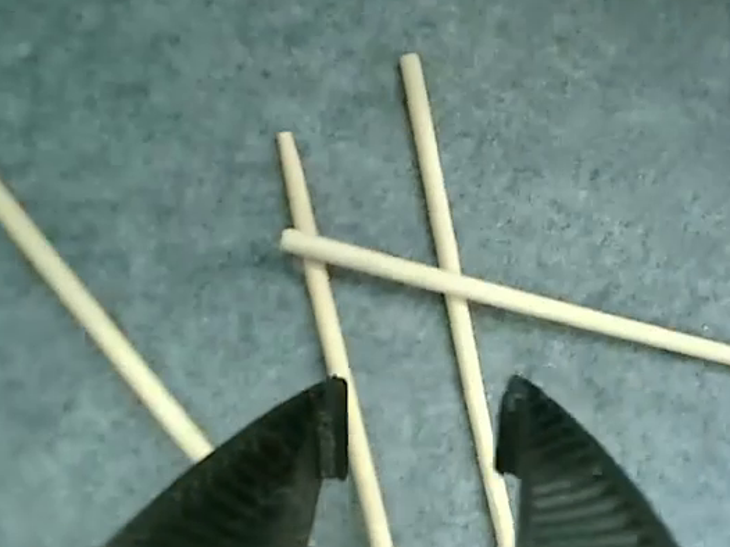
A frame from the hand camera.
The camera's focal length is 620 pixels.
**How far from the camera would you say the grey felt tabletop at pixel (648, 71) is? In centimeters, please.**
Measured from the camera, the grey felt tabletop at pixel (648, 71) is 19.4cm away.

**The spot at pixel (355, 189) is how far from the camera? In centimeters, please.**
Relative to the camera, the spot at pixel (355, 189) sits at a depth of 17.8cm.

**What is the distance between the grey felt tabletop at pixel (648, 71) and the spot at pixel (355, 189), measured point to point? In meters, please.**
The distance of the grey felt tabletop at pixel (648, 71) from the spot at pixel (355, 189) is about 0.101m.

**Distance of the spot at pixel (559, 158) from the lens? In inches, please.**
The spot at pixel (559, 158) sits 7.4in from the camera.

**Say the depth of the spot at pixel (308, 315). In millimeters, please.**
The z-distance from the camera to the spot at pixel (308, 315) is 174mm.

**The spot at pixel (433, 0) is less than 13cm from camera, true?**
No.

